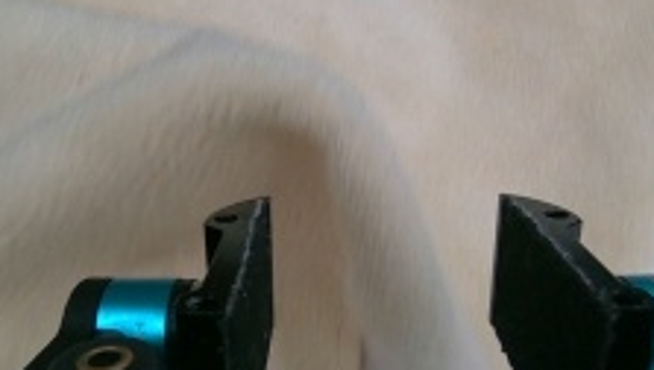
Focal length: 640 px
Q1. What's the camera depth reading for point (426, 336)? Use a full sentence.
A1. In camera coordinates, point (426, 336) has a depth of 17.6 cm.

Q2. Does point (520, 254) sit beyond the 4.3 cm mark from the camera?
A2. yes

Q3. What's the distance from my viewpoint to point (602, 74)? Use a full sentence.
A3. The range from the camera to point (602, 74) is 24.2 cm.

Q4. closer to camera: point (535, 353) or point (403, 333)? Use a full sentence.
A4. Of point (535, 353) and point (403, 333), the one in front from the camera's view is point (535, 353).

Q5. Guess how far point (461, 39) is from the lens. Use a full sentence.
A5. The z-distance from the camera to point (461, 39) is 25.4 cm.

